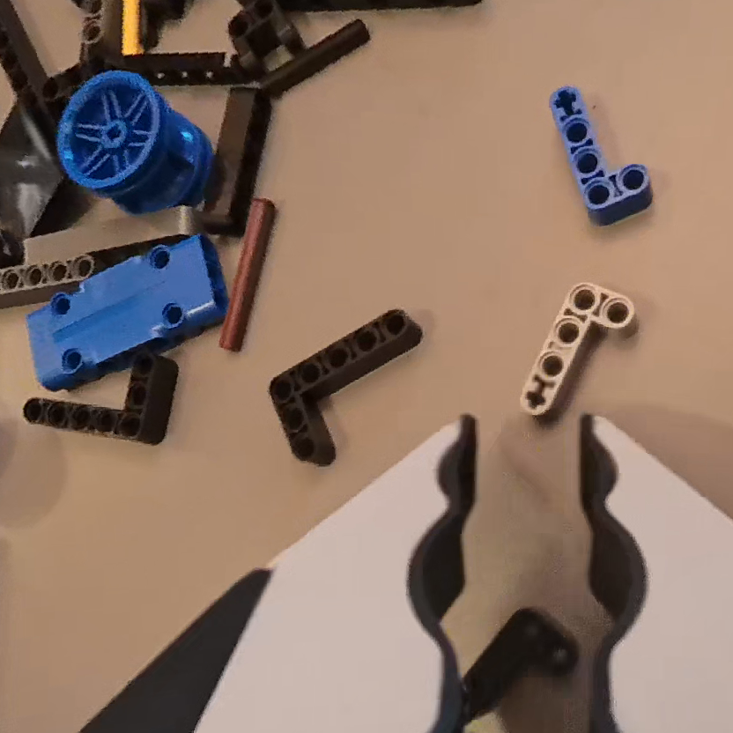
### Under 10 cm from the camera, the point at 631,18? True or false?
False

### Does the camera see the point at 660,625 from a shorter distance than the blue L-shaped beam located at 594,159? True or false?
True

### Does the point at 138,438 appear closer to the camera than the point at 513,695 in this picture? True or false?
False

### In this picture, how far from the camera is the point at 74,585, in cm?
About 20.3 cm

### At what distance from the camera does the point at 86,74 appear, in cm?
About 23.6 cm

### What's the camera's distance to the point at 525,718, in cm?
About 13.9 cm

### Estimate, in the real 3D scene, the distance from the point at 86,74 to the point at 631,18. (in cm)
About 14.8 cm

